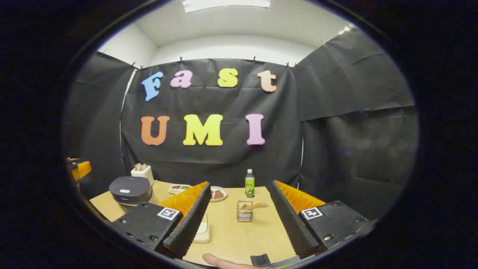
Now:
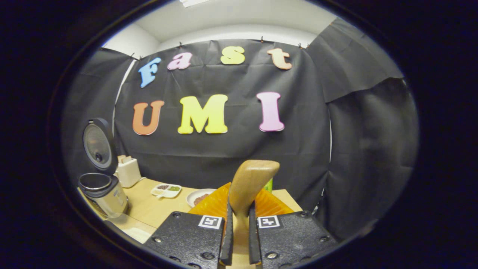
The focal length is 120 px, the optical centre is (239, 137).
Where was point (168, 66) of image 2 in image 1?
[171, 83]
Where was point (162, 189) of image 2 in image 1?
[176, 188]
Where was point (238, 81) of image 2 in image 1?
[231, 103]
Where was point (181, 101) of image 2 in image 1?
[185, 118]
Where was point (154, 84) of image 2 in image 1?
[158, 99]
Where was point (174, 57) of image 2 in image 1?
[175, 73]
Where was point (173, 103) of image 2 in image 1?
[178, 119]
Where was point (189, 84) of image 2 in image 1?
[191, 103]
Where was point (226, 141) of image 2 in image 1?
[222, 151]
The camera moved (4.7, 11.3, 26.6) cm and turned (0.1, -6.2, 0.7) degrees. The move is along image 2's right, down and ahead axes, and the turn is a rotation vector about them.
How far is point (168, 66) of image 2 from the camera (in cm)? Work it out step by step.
In image 1: (171, 83)
Lens distortion: too large to triangulate
Estimated depth ≈ 74.5 cm
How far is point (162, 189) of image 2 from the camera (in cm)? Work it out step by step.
In image 1: (176, 188)
Lens distortion: too large to triangulate
Estimated depth ≈ 51.1 cm
